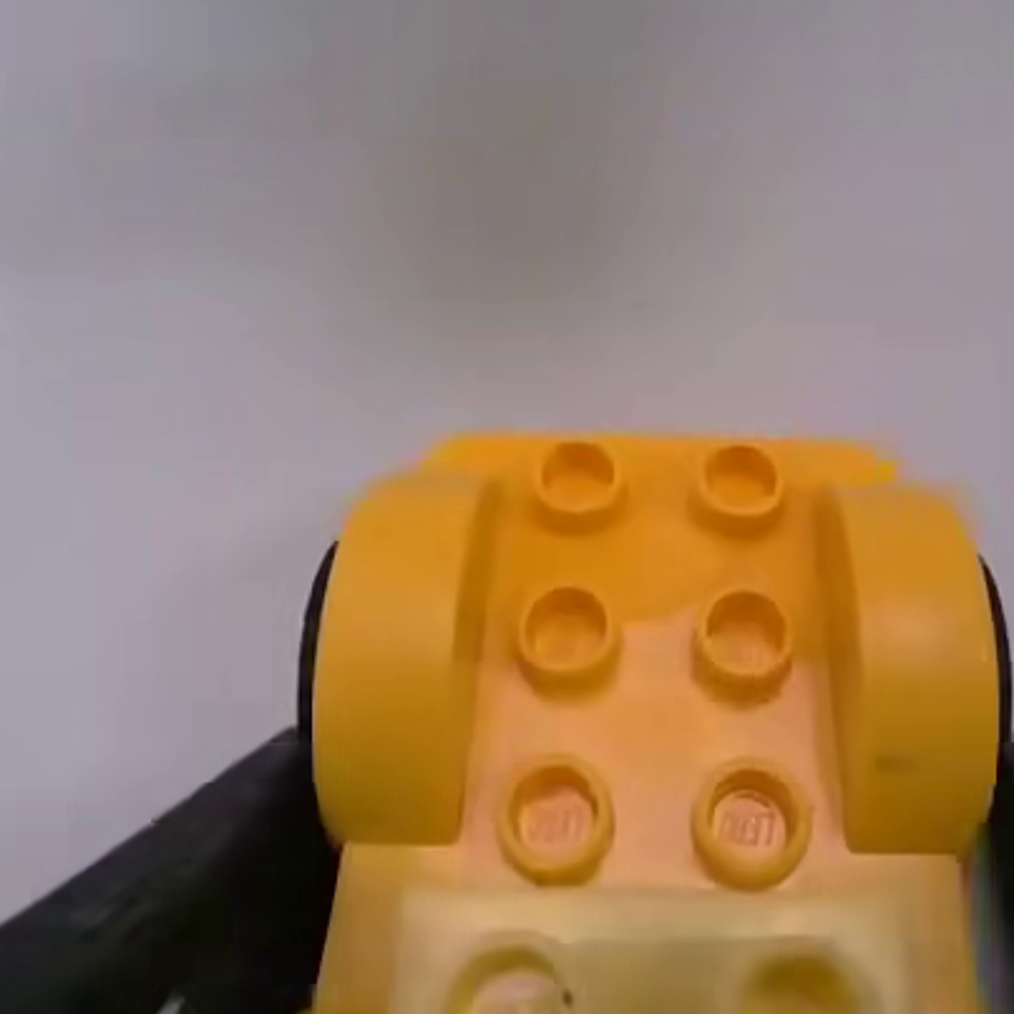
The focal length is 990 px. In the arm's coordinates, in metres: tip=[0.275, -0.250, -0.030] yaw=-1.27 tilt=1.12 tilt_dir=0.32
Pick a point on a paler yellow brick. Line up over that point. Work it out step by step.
Paler yellow brick: at (650, 952)
Going straight down, the gripper lands at: (660, 786)
Error right in the image ≈ 0.000 m
Error up in the image ≈ -0.017 m
Image right, in the arm's axes = (cos(yaw), sin(yaw)) = (cos(-1.27), sin(-1.27)) = (0.296, -0.955)
Image up, in the arm's axes = (-sin(yaw), cos(yaw)) = (0.955, 0.296)
Move = error right × image right + error up × image up = 0.000 × (0.296, -0.955) + (-0.017) × (0.955, 0.296) = (-0.016, -0.005) m
Goal = tip + move = (0.275, -0.250) + (-0.016, -0.005) = (0.259, -0.255) m
Distance to move = √((-0.016)² + (-0.005)²) = 0.017 m
Already lined up (within 0.02 m)? 0.017 < 0.02, so yes
